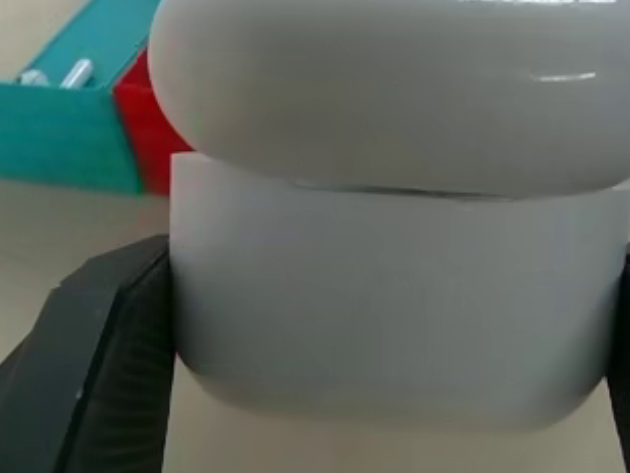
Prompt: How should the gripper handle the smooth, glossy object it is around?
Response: Hold it gently but firmly by its sides, since its smooth surface could slip or get scratched.

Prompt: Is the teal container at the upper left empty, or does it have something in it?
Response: It has small white items in it

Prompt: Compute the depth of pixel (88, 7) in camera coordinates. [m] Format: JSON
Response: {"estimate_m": 0.325}

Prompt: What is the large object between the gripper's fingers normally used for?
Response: Storing and charging wireless earbuds

